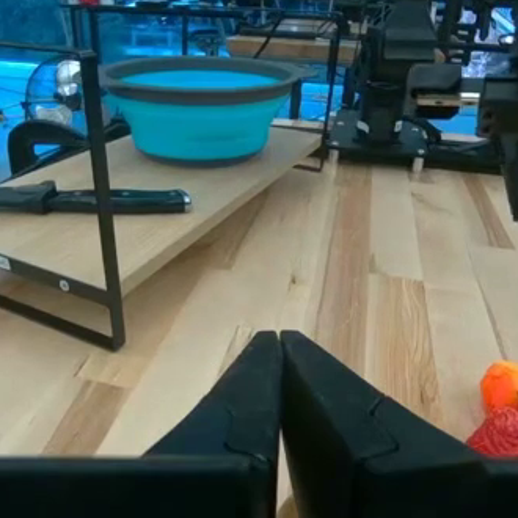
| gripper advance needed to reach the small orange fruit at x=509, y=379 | 0.144 metres |
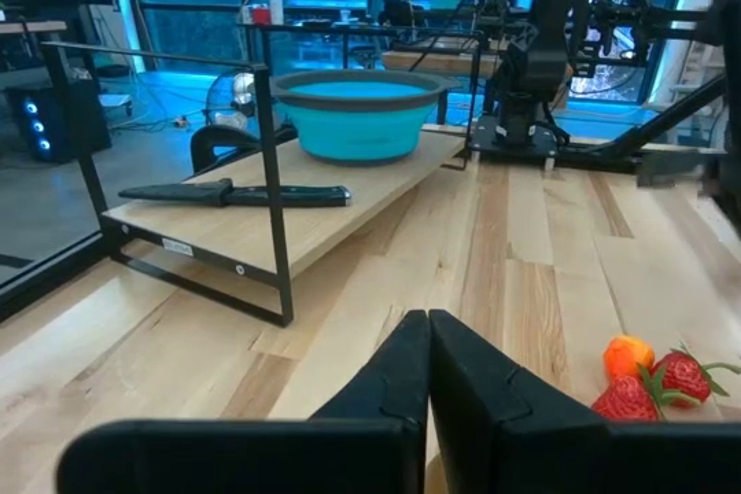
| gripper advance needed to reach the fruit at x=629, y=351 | 0.144 metres |
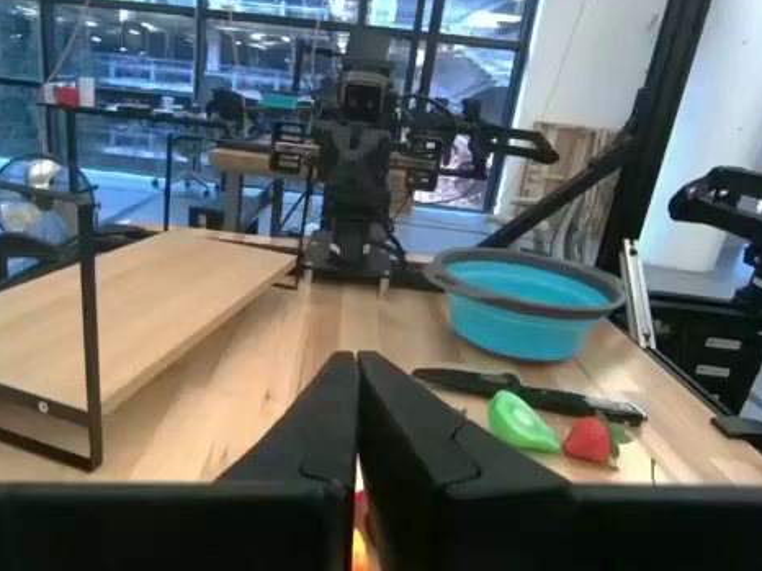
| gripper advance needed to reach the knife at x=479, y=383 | 0.338 metres |
